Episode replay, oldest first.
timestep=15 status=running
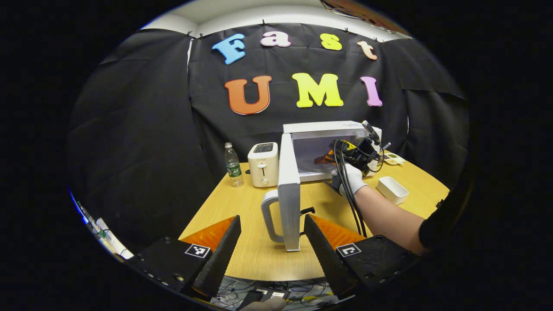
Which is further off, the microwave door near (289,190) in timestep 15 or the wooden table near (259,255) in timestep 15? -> The wooden table.
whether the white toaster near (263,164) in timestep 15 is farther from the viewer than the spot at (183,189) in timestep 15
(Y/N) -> N.
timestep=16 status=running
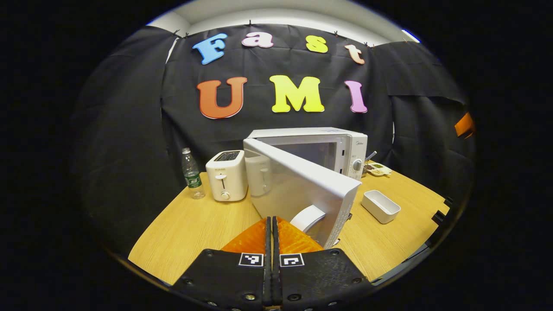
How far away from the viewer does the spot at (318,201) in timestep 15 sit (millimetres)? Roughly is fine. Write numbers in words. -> Four hundred twenty-three millimetres.
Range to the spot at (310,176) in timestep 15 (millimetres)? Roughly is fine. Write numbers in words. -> Five hundred twenty-two millimetres.
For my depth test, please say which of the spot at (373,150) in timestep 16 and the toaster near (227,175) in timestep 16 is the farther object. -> The spot at (373,150) in timestep 16.
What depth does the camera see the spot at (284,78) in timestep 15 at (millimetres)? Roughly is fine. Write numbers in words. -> Seven hundred fifty-nine millimetres.
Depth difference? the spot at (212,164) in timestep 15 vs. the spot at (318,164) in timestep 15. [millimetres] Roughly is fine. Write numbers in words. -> Two hundred seventy-nine millimetres.
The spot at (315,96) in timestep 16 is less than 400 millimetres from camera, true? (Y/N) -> N.
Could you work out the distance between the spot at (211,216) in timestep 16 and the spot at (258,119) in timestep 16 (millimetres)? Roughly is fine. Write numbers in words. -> Six hundred sixteen millimetres.
